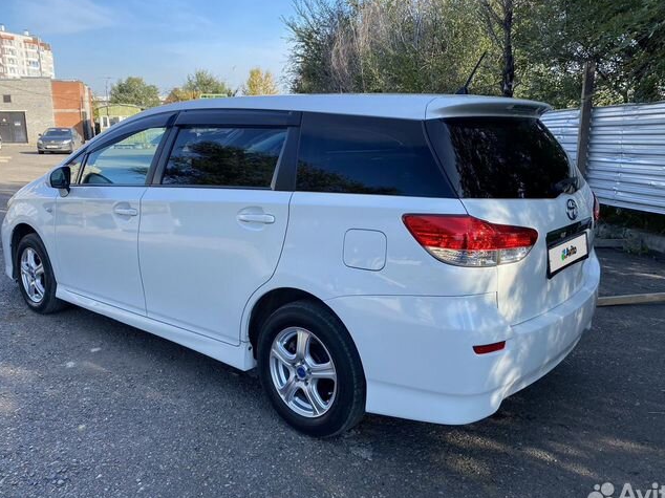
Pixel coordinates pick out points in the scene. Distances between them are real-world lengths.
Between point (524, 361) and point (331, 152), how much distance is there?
1400 mm

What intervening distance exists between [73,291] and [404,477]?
9.93ft

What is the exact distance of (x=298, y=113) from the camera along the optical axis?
3.05m

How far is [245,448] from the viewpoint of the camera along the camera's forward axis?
291cm

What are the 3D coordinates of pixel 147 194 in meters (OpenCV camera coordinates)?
(-1.24, -0.36, 3.62)

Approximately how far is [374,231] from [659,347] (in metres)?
2.85

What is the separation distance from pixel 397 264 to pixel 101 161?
9.09 ft

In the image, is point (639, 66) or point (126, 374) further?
point (639, 66)

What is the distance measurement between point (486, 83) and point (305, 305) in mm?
9095

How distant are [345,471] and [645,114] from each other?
625cm

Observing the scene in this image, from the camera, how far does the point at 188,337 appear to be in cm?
348

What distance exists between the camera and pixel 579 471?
2748mm

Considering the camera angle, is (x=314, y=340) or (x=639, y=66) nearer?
(x=314, y=340)

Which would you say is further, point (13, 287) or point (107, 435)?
point (13, 287)

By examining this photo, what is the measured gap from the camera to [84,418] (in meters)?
3.15

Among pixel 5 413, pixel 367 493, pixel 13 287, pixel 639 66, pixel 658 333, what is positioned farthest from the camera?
pixel 639 66

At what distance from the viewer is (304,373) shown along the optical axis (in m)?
2.95

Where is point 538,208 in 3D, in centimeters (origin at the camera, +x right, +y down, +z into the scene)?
(100, -20, 268)

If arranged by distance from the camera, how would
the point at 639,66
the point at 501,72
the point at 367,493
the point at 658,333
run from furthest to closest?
the point at 501,72
the point at 639,66
the point at 658,333
the point at 367,493

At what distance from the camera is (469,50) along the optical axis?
1157 centimetres

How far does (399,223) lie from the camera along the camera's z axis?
2494mm

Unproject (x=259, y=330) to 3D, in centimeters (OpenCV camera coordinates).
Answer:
(-42, 47, 315)

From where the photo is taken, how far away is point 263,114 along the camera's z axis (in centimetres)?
320
